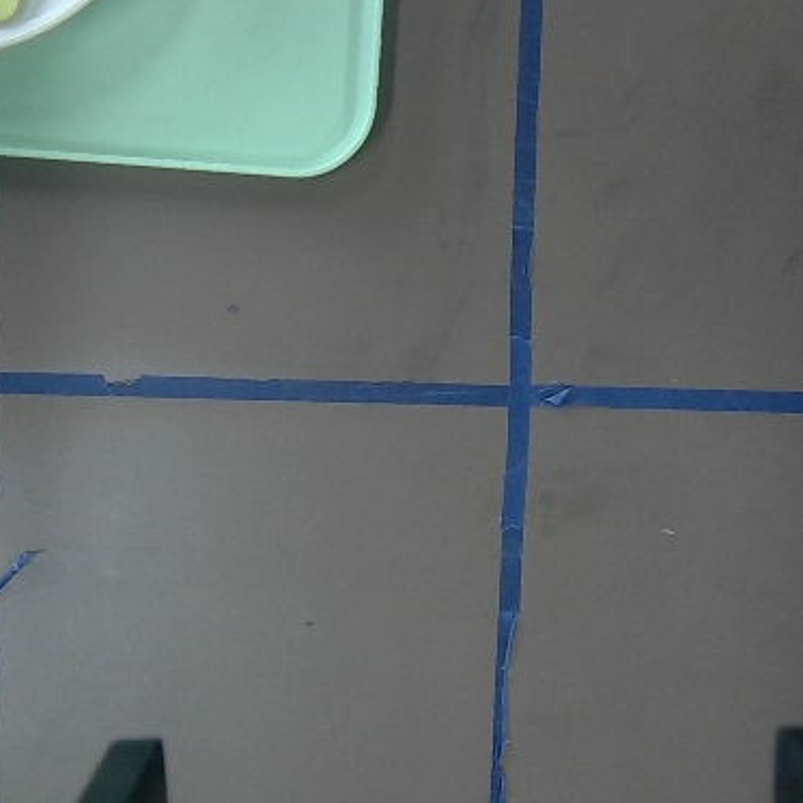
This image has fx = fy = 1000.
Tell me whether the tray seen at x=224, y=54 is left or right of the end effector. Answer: left
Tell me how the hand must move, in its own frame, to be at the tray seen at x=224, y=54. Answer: 8.8 cm left, then 18.0 cm up, then 30.3 cm forward
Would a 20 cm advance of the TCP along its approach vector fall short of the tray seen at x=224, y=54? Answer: yes
